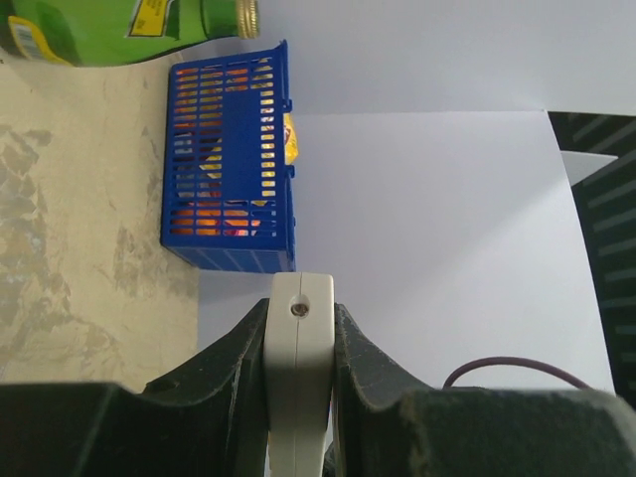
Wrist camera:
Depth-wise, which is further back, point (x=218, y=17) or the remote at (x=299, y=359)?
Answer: point (x=218, y=17)
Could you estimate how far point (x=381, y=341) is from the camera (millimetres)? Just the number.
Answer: 844
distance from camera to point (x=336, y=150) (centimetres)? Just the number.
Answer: 97.7
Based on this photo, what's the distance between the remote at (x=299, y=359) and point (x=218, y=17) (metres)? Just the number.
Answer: 0.283
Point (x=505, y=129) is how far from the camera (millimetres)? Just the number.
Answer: 1006
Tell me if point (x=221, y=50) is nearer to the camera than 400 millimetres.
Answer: nope
